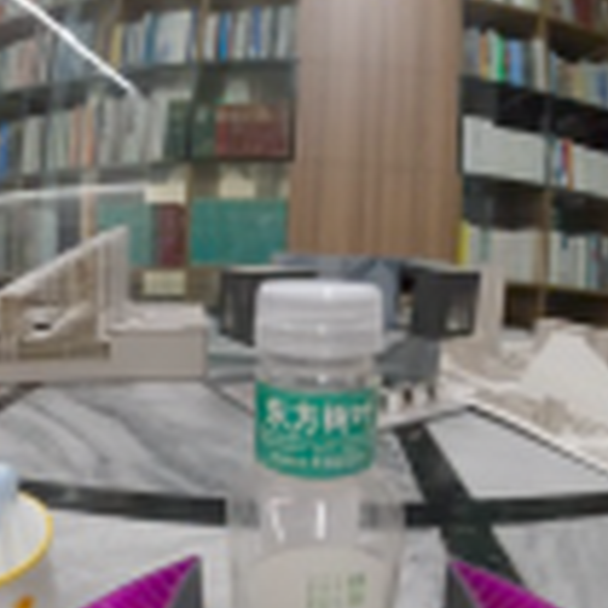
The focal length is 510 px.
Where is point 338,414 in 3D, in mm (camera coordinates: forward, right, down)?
(139, 10, 31)

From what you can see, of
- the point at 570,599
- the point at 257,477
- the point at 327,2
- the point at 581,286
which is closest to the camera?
the point at 257,477

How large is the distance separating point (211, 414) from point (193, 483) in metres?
0.202

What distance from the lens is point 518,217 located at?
8.486 ft

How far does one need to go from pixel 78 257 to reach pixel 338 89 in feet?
5.601

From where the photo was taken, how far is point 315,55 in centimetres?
214.8

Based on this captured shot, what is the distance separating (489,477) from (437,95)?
2096 mm

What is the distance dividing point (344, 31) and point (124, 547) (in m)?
2.347

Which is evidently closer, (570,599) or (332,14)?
(570,599)

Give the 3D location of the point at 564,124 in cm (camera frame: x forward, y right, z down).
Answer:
(273.4, 159.6, -118.3)

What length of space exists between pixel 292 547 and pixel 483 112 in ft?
9.484

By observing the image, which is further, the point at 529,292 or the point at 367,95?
the point at 529,292

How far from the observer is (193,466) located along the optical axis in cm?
48.9

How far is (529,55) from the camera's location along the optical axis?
84.56 inches

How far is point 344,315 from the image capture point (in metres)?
0.141

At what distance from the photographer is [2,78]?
213.6 centimetres

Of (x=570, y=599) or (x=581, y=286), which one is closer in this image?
(x=570, y=599)

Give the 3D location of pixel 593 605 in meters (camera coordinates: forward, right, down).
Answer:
(0.257, 0.199, 0.199)

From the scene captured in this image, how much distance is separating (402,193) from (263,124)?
0.697 meters

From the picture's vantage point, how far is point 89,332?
794 mm

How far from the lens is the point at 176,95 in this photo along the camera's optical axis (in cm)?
221.3

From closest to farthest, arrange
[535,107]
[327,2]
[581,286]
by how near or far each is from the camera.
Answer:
[327,2], [581,286], [535,107]

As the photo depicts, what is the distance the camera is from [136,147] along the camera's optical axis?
2208mm
